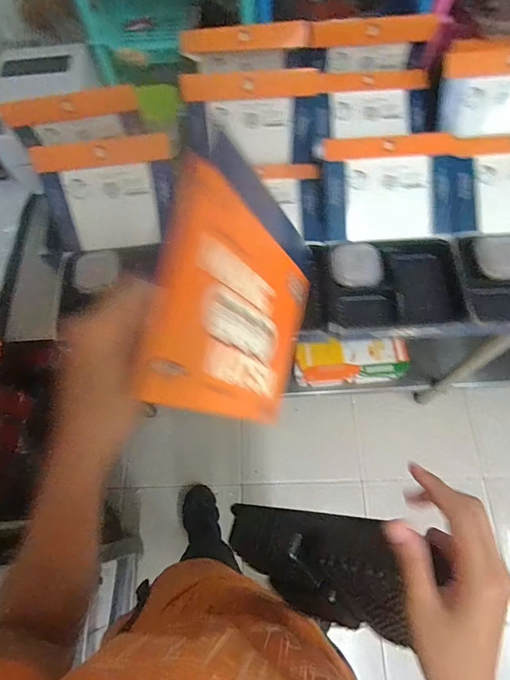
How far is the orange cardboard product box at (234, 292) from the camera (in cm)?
35.3
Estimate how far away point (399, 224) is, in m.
0.609
